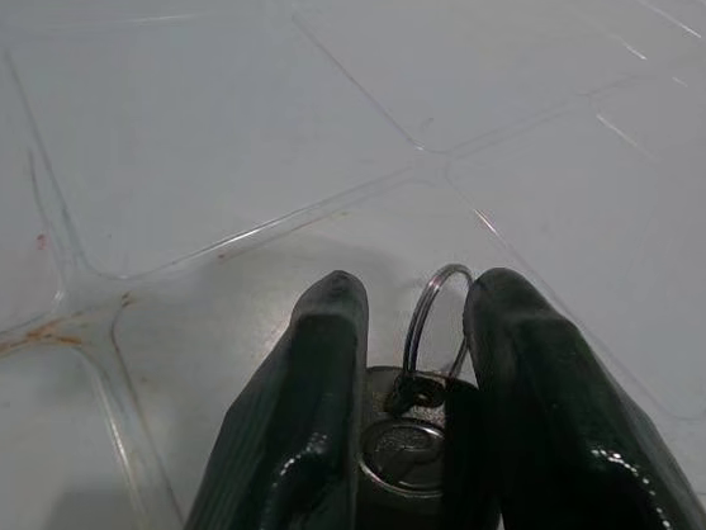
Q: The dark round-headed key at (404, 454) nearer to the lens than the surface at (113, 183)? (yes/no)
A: Yes.
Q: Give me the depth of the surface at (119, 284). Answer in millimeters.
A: 115 millimeters.
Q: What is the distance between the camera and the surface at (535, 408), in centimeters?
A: 6.6 centimeters.
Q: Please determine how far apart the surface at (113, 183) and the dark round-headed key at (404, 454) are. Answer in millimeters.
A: 100 millimeters.
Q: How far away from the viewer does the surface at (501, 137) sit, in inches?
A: 7.7 inches.
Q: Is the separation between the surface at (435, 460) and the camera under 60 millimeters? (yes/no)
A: No.
